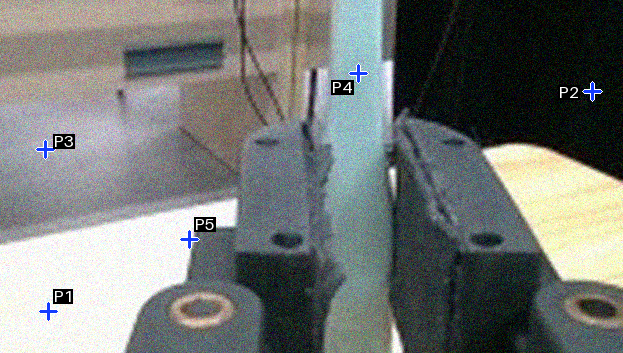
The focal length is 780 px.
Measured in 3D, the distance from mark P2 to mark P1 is one hundred thirty centimetres.
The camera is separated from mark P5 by forty-two centimetres.
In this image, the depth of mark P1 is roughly thirty-five centimetres.
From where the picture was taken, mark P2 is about one hundred forty-seven centimetres away.
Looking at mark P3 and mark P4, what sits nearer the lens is mark P4.
